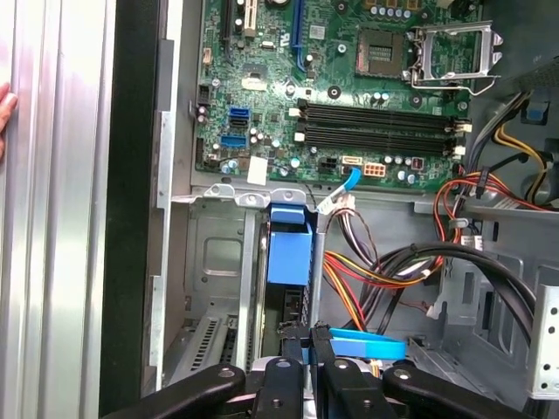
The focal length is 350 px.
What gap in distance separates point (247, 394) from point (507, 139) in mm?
292

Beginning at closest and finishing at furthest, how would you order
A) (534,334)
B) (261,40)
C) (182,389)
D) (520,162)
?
(182,389) < (534,334) < (261,40) < (520,162)

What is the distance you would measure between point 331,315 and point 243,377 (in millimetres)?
243

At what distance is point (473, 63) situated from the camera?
0.310m

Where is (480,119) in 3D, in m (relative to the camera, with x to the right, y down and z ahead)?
(0.194, -0.091, 0.329)

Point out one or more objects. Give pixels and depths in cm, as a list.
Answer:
- disk (288, 258): 17.6 cm
- grey drive cage (214, 262): 33.2 cm

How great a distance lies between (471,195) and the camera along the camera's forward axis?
0.314 meters

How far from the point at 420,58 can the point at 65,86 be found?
1.076 feet

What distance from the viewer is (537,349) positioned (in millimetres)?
181

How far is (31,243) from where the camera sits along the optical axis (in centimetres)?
32.7

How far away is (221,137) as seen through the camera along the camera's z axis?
30.6 cm

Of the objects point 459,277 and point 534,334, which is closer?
point 534,334

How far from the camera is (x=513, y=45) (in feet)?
0.908

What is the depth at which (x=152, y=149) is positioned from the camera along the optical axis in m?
0.155

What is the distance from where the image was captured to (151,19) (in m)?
0.150

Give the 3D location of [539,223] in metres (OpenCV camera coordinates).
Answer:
(0.172, 0.007, 0.226)

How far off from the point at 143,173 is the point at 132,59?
0.050 meters

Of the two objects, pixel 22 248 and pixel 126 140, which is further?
pixel 22 248
